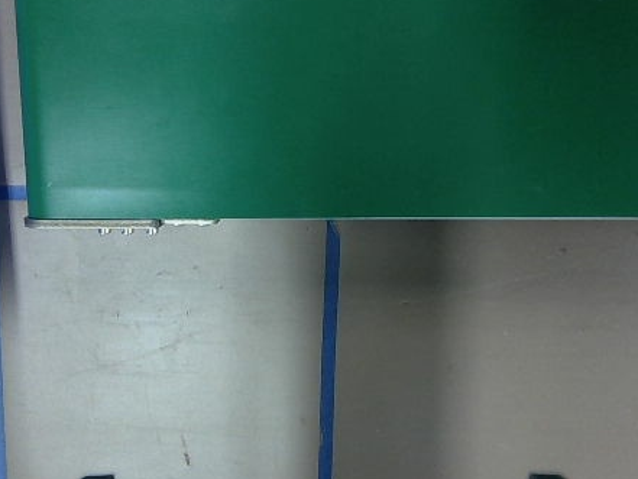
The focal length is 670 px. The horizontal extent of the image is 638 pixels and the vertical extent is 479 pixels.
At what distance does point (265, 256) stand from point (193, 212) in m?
0.089

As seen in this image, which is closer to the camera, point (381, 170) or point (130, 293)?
point (381, 170)

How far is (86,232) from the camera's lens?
18.13 inches

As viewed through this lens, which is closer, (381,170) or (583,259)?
(381,170)

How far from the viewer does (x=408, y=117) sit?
39.5 cm

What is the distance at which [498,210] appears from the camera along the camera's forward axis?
1.333ft

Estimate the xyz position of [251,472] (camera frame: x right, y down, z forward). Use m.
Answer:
(-0.051, 0.174, 0.497)

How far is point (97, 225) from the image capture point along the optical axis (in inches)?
15.52

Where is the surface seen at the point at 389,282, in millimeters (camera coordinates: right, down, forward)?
(50, 31, 479)

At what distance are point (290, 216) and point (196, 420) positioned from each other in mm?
187

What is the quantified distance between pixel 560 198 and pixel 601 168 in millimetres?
29

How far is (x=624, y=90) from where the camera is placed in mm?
400

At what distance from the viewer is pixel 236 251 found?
0.469 meters

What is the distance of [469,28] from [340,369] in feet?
0.811

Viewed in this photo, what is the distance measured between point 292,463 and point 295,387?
6.0 cm

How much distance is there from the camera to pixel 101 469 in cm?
49.0

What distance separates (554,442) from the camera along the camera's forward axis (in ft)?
1.662

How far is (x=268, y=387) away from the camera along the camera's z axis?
0.487 meters

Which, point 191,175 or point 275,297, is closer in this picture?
point 191,175

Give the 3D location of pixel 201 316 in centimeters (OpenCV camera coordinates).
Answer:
(-8.4, 5.5, 47.5)

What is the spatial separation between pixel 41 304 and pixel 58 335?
0.083 ft
